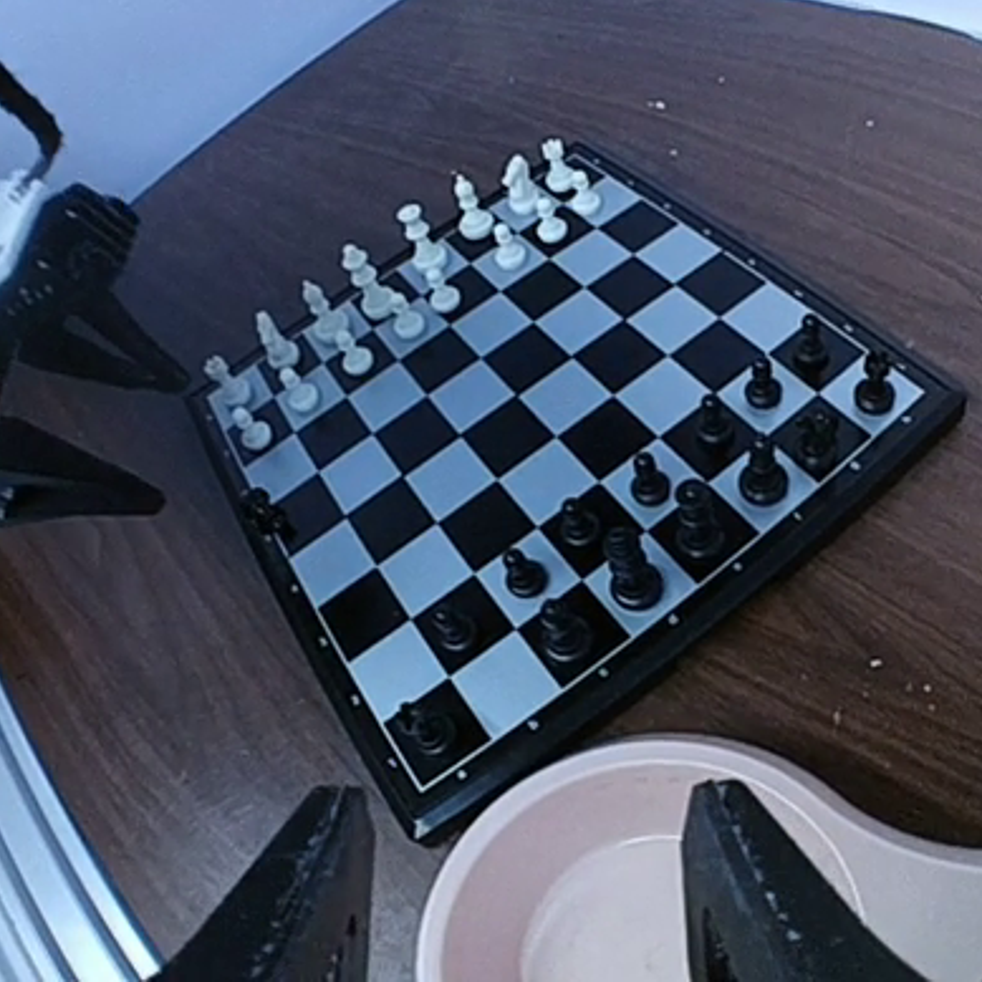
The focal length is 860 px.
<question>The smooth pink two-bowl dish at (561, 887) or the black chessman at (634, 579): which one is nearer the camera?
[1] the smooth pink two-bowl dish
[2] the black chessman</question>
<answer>1</answer>
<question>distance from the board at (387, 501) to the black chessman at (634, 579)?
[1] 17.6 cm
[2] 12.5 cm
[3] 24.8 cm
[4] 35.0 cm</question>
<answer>2</answer>
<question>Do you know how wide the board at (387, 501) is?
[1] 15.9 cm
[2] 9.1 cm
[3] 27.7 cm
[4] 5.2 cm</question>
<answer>3</answer>
